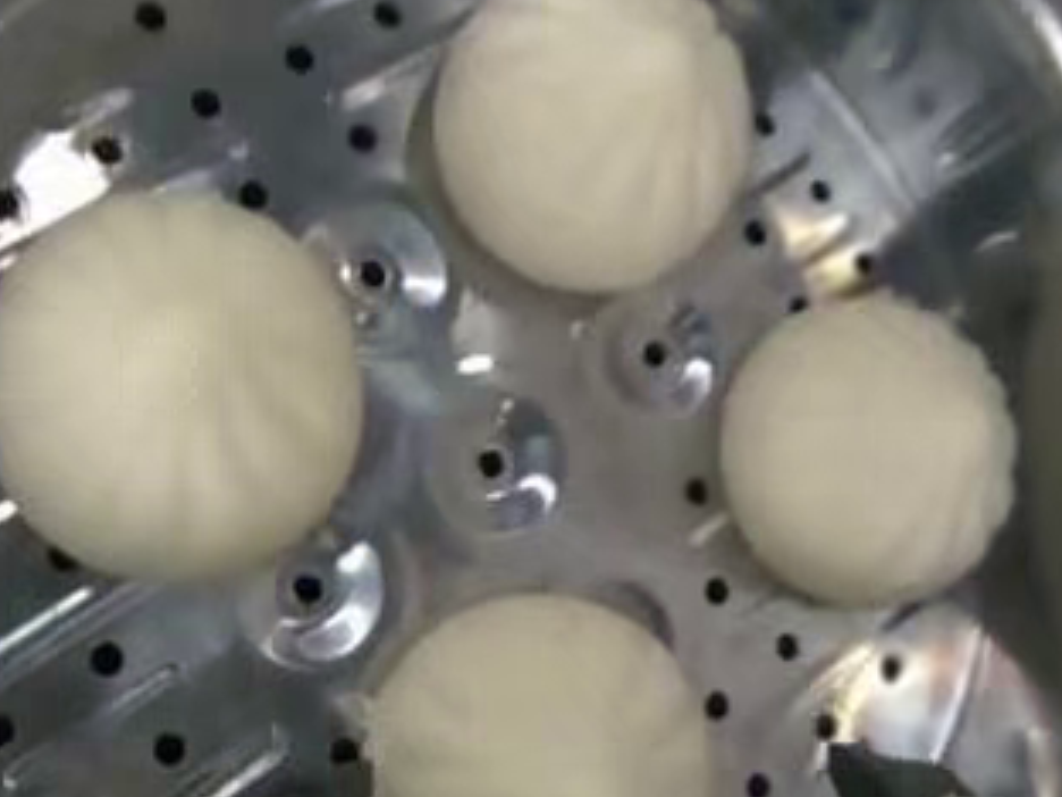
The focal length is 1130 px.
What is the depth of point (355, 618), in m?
0.245
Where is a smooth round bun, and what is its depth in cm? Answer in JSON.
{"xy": [590, 100], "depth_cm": 23.1}
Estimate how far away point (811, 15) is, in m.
0.273
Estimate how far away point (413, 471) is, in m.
0.252
